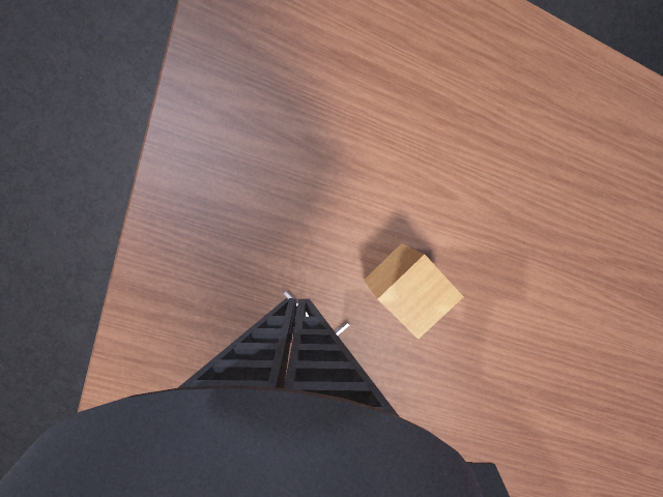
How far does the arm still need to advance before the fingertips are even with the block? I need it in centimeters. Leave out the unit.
2.5
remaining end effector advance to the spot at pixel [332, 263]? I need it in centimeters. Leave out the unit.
5.3
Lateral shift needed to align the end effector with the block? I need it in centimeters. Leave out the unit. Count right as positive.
5.2
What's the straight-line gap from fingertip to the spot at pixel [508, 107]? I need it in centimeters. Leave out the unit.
15.5
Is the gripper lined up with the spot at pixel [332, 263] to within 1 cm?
nope
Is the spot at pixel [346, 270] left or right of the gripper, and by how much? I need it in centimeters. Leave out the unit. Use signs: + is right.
2.2
